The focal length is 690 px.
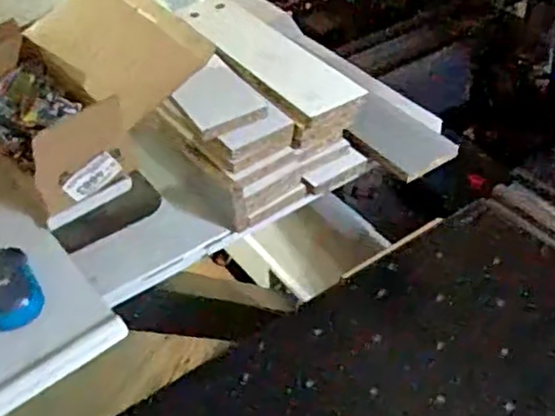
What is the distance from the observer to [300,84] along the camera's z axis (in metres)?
0.809

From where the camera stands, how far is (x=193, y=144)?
77.7 centimetres

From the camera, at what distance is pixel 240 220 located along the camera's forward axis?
75.7cm

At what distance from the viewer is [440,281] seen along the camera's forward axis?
0.845 meters

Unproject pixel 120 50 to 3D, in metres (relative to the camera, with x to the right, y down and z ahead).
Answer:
(-0.176, -0.176, 0.771)

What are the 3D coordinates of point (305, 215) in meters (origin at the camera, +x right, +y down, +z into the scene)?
(0.062, 0.017, 1.520)

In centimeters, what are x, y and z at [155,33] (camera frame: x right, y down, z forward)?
(-13.8, -19.8, 78.0)

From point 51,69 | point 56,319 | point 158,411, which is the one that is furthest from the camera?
point 51,69

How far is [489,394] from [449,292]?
0.140 metres

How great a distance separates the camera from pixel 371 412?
0.723 meters

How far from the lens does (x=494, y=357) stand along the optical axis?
2.502 ft

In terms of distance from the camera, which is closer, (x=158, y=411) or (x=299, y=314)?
(x=158, y=411)

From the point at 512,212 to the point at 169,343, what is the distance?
0.845m

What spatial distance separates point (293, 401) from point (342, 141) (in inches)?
11.98

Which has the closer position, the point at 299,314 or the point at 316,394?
the point at 316,394

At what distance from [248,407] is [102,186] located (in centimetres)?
28.3

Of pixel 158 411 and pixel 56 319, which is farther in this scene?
pixel 158 411

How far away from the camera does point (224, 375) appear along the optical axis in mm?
750

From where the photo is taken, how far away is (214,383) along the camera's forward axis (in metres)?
0.743

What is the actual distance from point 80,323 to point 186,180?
219 mm

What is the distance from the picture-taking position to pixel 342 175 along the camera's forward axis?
0.822 meters

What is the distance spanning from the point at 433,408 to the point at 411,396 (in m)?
0.026

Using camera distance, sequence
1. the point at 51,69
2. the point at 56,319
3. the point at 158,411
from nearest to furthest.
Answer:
the point at 56,319
the point at 158,411
the point at 51,69
